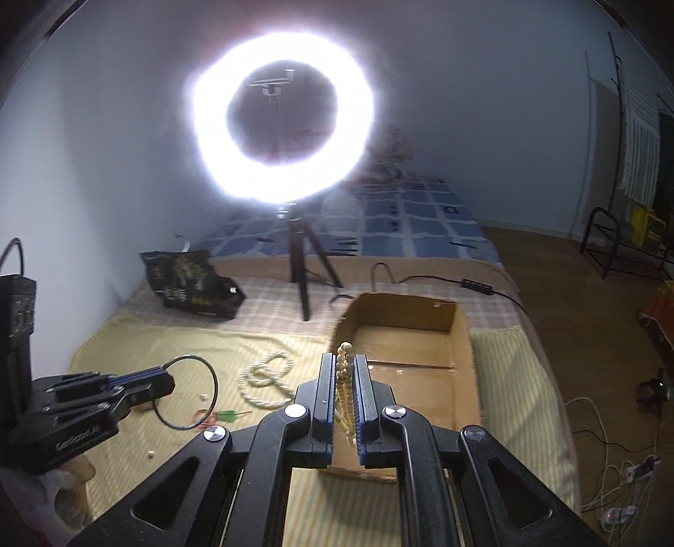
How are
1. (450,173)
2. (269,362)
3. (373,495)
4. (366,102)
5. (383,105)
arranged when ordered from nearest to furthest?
(373,495) < (366,102) < (269,362) < (383,105) < (450,173)

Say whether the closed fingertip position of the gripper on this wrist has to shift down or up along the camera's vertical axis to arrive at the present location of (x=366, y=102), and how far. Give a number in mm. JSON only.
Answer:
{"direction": "up", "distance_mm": 293}

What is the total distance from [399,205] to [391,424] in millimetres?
1003

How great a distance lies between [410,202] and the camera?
3.263ft

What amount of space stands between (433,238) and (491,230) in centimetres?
108.1

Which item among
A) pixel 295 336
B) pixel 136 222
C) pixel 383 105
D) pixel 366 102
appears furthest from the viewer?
pixel 383 105

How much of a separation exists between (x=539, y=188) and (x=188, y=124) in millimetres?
2017

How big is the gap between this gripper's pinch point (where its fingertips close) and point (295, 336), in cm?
30.3

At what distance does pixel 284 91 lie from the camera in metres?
0.279

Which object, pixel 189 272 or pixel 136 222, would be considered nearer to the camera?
pixel 189 272

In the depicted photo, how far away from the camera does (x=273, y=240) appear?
0.760 meters

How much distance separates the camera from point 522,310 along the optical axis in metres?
0.438

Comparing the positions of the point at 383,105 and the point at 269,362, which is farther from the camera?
the point at 383,105

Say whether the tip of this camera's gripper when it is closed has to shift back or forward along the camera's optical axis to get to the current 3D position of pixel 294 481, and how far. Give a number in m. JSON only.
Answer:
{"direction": "forward", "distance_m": 0.108}

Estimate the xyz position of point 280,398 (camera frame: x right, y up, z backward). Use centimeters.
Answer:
(-8.2, -14.7, -33.4)

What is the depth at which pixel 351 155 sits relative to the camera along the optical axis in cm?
33.4

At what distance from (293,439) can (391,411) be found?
0.034 m

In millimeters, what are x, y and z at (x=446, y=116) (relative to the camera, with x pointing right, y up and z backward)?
(635, 1042, -1174)

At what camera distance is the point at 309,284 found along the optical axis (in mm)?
550

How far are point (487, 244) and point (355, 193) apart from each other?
2.109 ft

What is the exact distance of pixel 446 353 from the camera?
1.186 feet

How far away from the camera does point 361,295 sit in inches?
15.80

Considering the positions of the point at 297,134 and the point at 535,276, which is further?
the point at 535,276

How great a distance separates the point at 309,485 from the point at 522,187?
1.907 metres

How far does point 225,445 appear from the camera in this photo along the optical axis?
61mm

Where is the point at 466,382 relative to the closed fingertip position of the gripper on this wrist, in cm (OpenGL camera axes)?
(15.6, -7.4, -15.1)

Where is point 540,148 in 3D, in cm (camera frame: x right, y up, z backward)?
(131.2, 94.3, -110.6)
